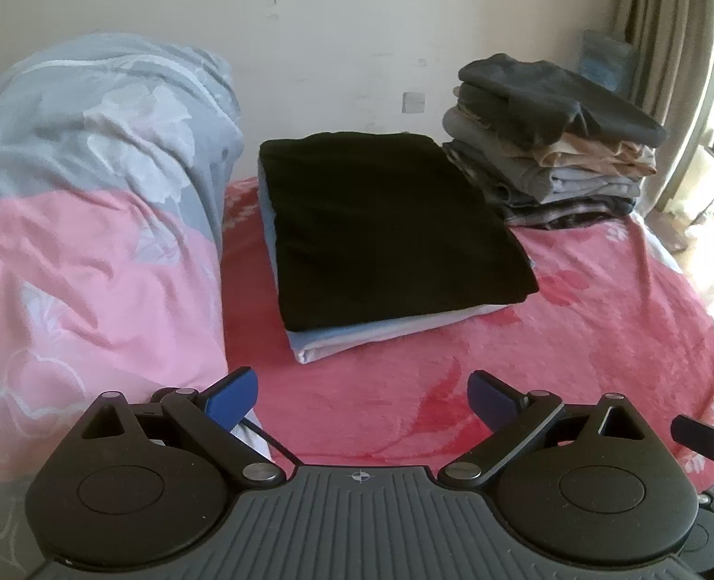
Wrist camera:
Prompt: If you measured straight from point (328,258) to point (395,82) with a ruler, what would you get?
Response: 0.94 m

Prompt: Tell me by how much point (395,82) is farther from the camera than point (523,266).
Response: 0.67 m

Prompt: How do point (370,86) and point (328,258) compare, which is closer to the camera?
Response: point (328,258)

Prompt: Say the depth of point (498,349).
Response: 0.31 m

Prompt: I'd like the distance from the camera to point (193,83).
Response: 0.24 m

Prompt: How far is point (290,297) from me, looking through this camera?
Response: 0.28 m

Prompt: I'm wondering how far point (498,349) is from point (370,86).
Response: 0.97 m

